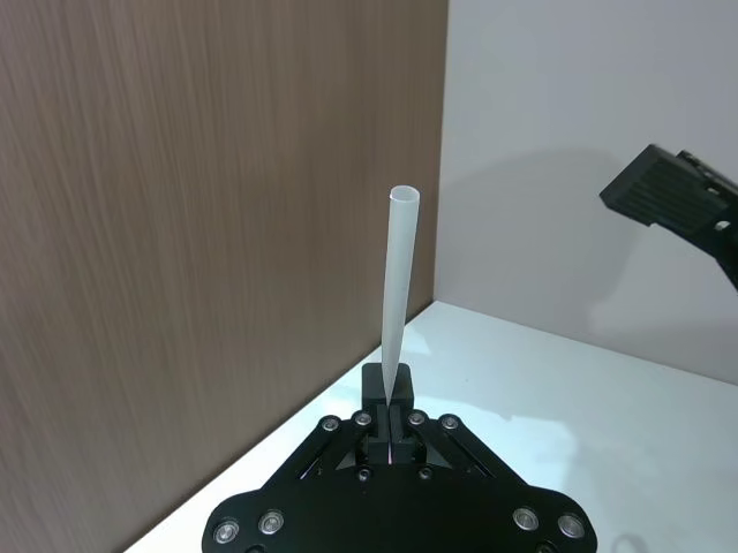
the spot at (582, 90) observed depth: 52.4 cm
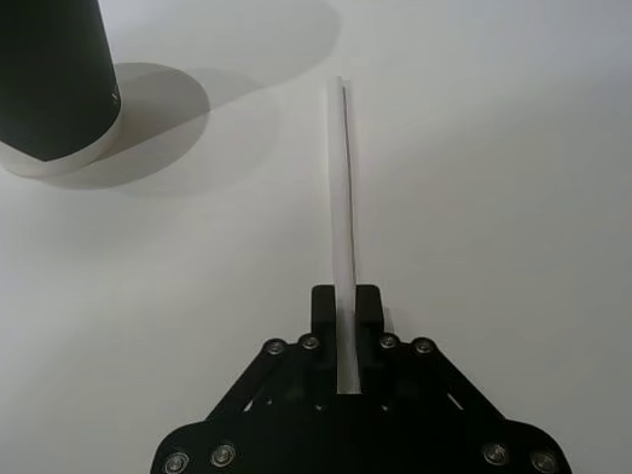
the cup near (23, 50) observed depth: 16.1 cm
